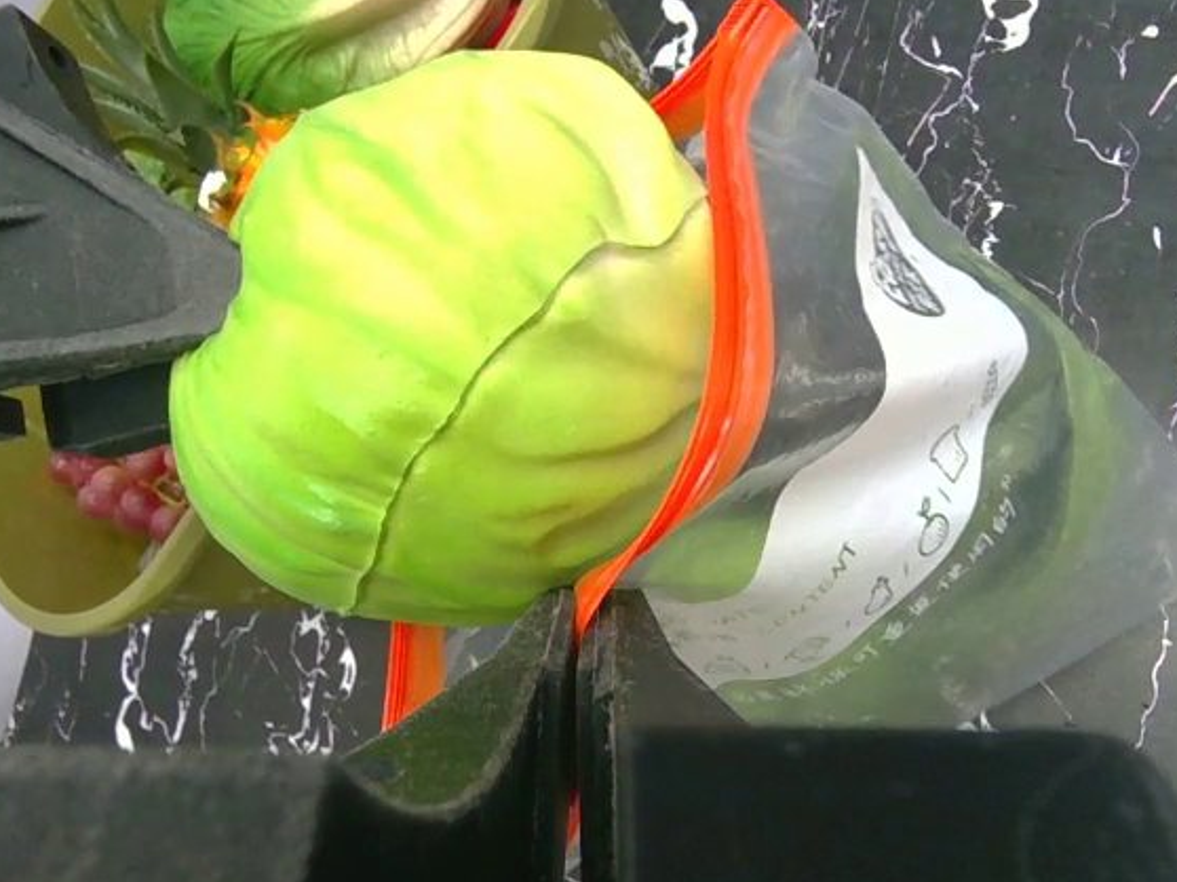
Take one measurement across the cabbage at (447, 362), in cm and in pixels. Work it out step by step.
Real span ≈ 9.4 cm
Endpoints: (345, 613), (573, 54)
Span in the image = √((573 − 345)² + (613 − 54)²) = 604 px
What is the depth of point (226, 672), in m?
0.55
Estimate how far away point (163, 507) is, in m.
0.43
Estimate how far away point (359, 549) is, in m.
0.14
